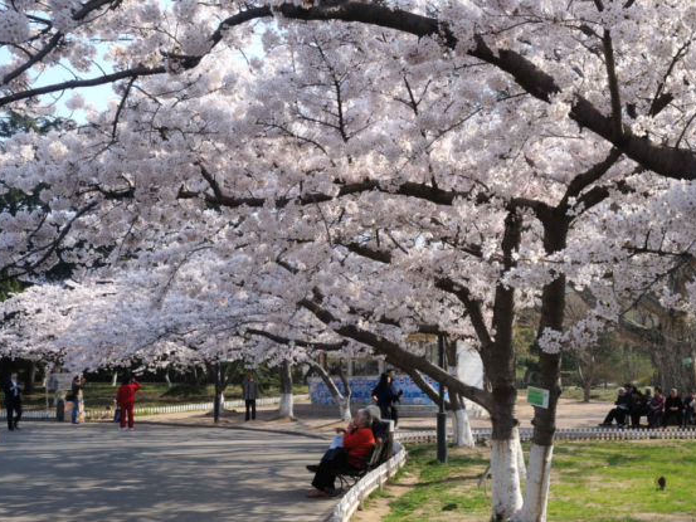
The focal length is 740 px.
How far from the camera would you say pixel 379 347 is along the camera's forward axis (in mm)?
11404

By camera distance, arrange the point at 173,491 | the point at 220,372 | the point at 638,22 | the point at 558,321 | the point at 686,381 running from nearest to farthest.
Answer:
the point at 638,22, the point at 558,321, the point at 173,491, the point at 686,381, the point at 220,372

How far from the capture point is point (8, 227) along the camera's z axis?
8669mm

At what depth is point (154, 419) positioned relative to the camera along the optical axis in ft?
89.2

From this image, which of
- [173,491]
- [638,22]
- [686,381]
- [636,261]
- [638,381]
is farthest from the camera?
[638,381]

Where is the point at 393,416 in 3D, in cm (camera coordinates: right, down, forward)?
(107, 370, 1764)

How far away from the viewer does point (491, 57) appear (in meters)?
5.86

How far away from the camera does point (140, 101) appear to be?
8.83m

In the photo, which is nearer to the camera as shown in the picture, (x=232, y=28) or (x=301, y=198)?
(x=232, y=28)

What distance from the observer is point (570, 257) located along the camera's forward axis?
230 inches

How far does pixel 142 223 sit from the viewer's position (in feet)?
31.0

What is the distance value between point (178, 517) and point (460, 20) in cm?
653

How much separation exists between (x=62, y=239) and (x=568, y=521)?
22.0ft

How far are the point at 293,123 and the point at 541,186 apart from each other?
3.29 metres

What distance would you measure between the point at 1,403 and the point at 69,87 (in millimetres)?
34844

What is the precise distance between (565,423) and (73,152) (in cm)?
2000

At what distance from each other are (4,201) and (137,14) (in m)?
37.0

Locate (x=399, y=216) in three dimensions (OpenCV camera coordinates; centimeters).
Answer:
(68, -58, 980)

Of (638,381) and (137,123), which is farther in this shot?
(638,381)

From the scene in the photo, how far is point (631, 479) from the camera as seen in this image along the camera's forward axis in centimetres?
1204

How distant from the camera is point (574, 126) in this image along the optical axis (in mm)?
7582

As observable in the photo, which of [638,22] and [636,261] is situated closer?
[638,22]

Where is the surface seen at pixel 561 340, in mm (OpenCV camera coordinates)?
(1957, 725, 6799)
